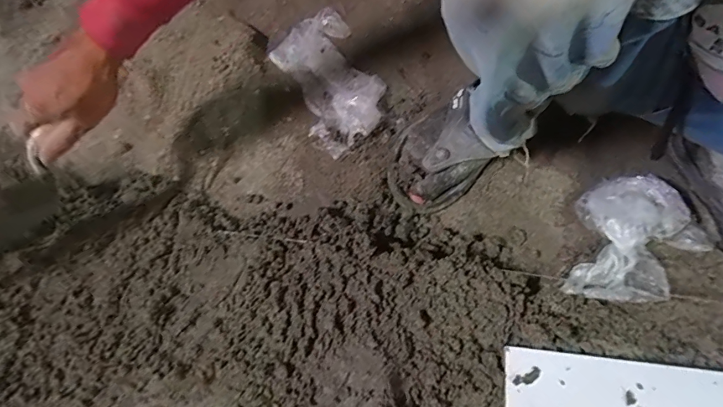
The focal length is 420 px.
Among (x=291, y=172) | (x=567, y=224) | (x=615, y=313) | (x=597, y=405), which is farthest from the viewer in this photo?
(x=291, y=172)

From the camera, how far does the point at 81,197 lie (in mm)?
560

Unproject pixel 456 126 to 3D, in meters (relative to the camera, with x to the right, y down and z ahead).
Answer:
(0.121, -0.098, 0.529)

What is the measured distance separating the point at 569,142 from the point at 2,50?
0.875m

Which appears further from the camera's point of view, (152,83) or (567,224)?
(152,83)

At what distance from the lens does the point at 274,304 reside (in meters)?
0.484

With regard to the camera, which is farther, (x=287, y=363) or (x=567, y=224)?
(x=567, y=224)

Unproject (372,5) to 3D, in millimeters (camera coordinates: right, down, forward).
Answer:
(18, -328, 685)

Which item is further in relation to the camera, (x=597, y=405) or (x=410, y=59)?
(x=410, y=59)

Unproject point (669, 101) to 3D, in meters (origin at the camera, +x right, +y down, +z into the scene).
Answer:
(0.312, -0.104, 0.412)

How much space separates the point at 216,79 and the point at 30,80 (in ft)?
0.767

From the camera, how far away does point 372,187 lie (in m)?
0.557

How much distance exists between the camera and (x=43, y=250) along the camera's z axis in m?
0.528

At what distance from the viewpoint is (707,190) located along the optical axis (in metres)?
0.509

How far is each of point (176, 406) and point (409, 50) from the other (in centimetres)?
54.9

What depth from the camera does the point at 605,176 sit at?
1.786 ft

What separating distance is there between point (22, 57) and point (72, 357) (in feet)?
1.645

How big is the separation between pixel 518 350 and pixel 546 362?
0.099 ft

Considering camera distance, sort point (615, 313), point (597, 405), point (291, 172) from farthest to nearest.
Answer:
1. point (291, 172)
2. point (615, 313)
3. point (597, 405)

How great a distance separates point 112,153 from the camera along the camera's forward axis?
61.3 cm

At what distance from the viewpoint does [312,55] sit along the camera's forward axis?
0.651m

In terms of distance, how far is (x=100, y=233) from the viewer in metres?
0.536

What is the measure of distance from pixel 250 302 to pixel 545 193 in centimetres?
38.8
